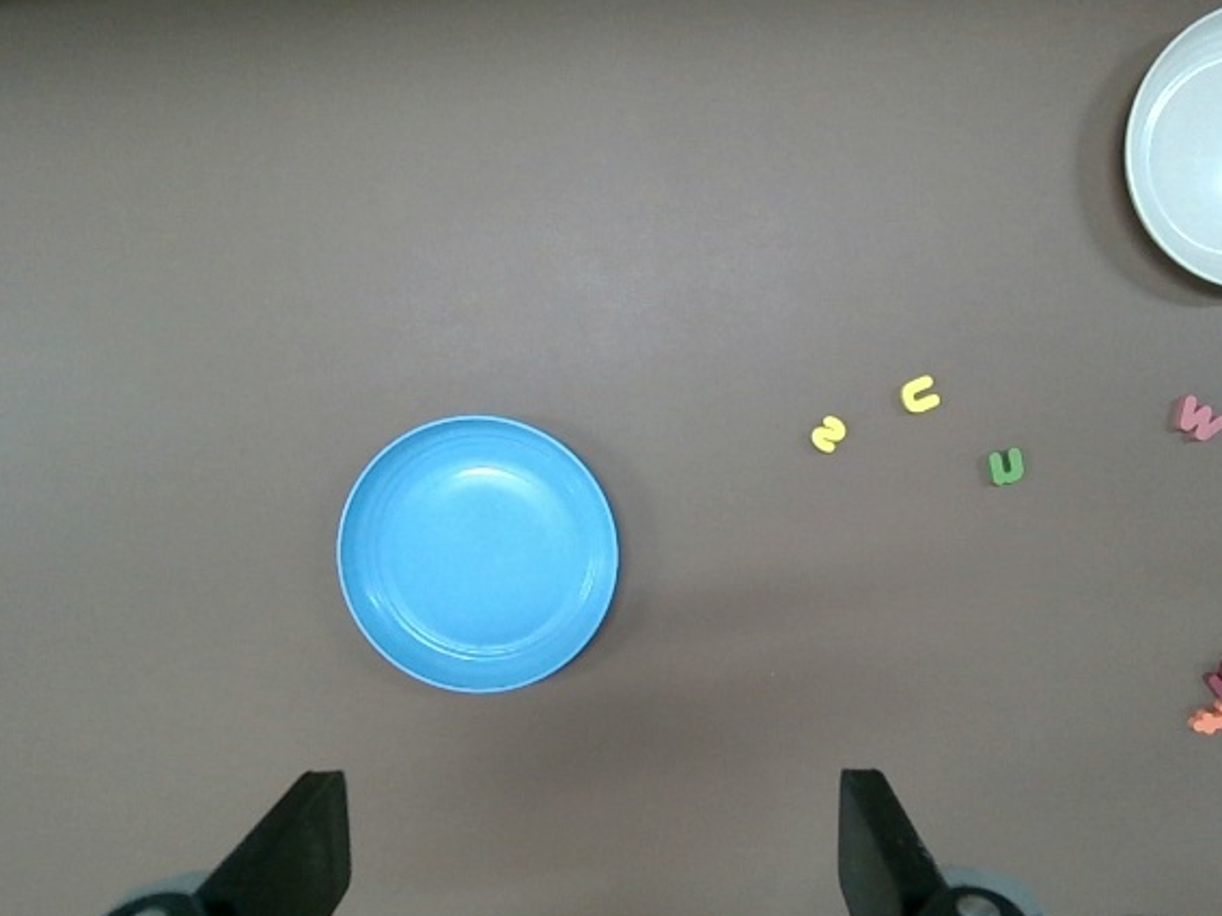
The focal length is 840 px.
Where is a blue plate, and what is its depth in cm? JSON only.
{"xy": [477, 544], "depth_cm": 60.6}
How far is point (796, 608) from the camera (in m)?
0.619
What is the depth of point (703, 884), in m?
0.633
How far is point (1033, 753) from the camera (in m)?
0.627
